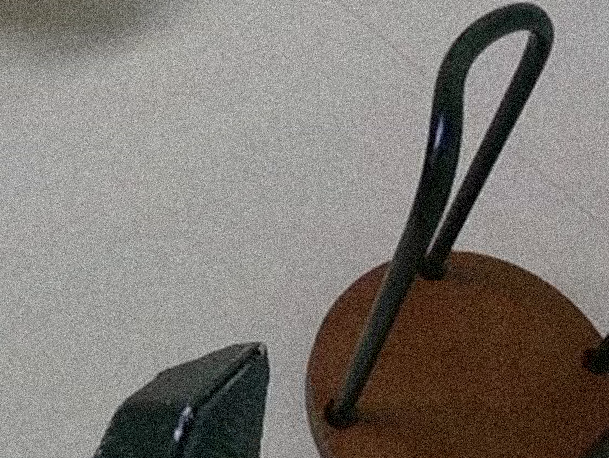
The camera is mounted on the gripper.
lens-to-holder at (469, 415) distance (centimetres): 26.2
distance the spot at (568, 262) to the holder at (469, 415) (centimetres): 8.2
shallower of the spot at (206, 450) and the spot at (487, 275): spot at (206, 450)
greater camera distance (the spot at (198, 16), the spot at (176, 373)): spot at (198, 16)
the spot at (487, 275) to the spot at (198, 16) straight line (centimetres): 15.5
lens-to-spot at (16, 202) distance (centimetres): 28.5
